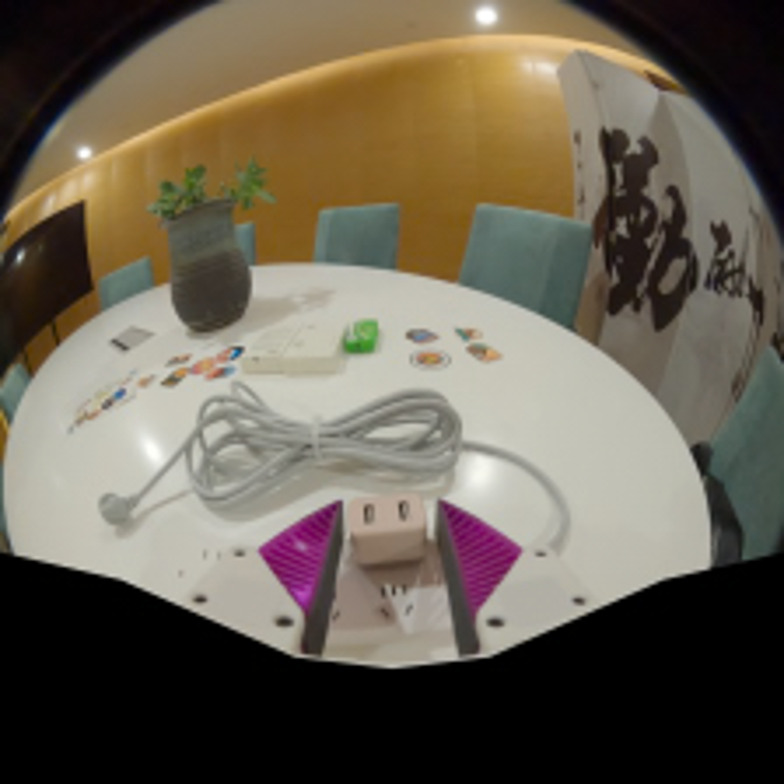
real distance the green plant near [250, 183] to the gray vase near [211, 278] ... 222 mm
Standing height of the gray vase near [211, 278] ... 263 mm
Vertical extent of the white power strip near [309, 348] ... 27 mm
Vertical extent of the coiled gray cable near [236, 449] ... 62 mm
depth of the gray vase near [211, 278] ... 508 mm
